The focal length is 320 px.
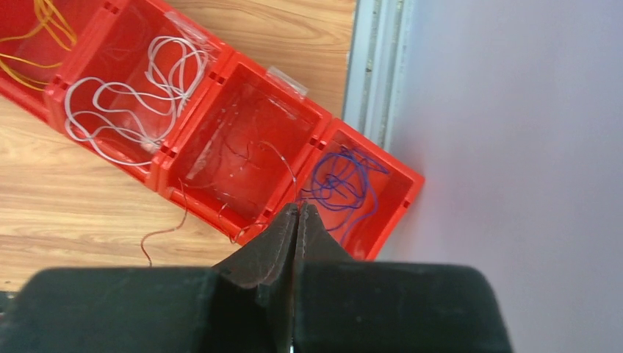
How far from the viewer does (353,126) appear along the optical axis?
42.8 centimetres

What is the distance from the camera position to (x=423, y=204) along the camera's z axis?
34.4 centimetres

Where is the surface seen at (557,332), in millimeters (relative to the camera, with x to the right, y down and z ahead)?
(137, 87, 172)

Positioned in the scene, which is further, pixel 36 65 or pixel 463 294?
pixel 36 65

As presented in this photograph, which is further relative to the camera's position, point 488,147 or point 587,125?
point 488,147

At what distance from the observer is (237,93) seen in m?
0.371

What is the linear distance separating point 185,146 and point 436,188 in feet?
0.851

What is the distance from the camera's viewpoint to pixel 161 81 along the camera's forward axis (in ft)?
1.253

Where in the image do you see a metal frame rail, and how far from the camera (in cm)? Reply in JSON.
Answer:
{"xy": [370, 67], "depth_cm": 42.9}

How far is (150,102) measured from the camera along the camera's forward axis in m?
0.382

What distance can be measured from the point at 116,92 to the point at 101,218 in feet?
0.513

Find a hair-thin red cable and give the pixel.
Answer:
(289,168)

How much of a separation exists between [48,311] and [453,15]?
38.8cm

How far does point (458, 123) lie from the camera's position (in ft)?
0.964

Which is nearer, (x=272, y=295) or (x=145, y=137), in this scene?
(x=272, y=295)

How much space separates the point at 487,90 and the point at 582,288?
16.0cm

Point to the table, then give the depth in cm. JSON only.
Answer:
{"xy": [81, 213], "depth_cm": 38.7}

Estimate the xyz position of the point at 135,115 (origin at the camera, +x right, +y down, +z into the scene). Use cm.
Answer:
(-21.0, -7.2, 38.0)

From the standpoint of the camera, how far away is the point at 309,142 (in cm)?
33.3

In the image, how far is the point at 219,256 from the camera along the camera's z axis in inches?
15.92
